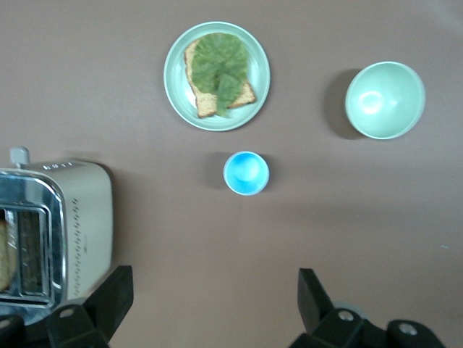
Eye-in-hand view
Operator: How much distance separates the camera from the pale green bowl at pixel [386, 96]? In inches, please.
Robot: 20.9 inches
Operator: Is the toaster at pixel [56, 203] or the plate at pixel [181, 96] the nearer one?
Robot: The toaster
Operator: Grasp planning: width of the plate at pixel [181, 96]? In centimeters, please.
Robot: 20.1 centimeters
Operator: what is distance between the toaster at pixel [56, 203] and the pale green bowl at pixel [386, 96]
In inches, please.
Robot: 23.6 inches
